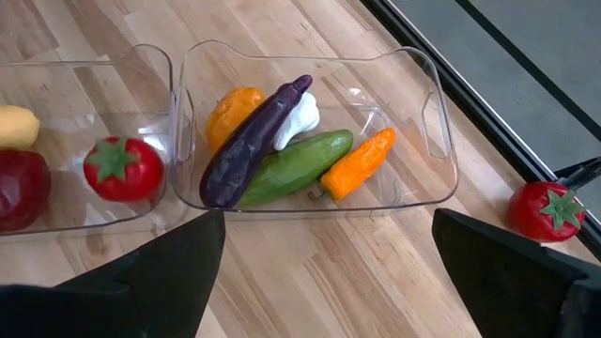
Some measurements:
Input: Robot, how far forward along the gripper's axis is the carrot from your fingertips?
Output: 0.233 metres
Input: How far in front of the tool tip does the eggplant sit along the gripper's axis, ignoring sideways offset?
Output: 0.187 metres
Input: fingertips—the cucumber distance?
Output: 0.226 metres
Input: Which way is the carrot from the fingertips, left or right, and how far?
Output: 0.053 metres right
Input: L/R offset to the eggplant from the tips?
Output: 0.065 metres left
